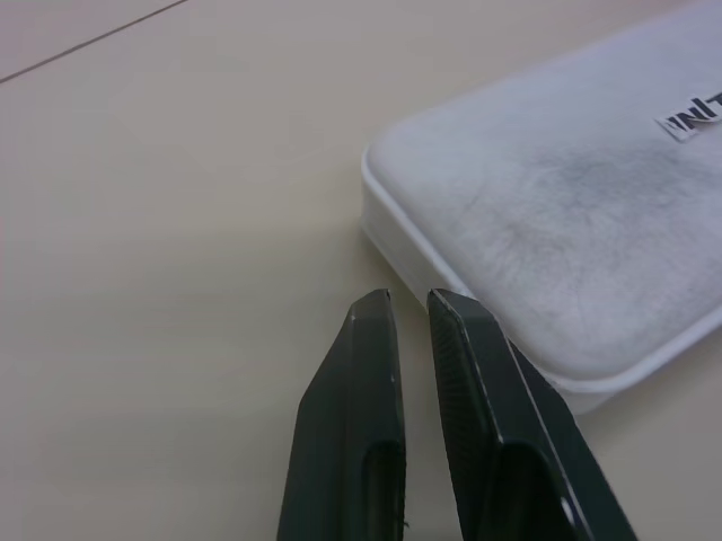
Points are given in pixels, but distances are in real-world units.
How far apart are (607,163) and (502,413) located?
0.082 metres

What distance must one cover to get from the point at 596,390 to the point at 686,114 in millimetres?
87

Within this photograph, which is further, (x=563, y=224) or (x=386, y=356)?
(x=563, y=224)

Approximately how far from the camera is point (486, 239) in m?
0.101

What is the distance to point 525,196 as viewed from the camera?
10.6 cm

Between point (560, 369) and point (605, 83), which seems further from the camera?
point (605, 83)

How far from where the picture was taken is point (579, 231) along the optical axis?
0.102 meters

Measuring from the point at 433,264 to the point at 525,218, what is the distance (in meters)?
0.024

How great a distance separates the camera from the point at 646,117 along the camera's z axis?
0.398 ft

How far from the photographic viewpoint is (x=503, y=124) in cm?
11.9

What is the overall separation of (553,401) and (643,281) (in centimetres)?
5.0

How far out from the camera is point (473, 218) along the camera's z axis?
103 millimetres

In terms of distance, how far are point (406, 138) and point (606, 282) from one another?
6.0cm

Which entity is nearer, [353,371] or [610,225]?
[353,371]

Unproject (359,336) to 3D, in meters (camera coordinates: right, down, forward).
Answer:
(0.000, 0.011, 0.073)

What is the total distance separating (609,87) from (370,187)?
3.05 inches

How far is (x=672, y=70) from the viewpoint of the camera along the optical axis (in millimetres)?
132

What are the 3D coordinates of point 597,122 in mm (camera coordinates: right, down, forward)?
(64, -41, 120)

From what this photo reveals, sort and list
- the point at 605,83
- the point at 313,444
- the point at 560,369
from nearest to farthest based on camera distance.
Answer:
the point at 313,444, the point at 560,369, the point at 605,83

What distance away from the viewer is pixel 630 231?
102mm

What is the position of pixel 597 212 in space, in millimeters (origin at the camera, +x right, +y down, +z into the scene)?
(56, -14, 105)

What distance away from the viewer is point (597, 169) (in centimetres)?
11.1

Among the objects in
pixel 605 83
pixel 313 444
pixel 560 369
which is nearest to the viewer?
pixel 313 444
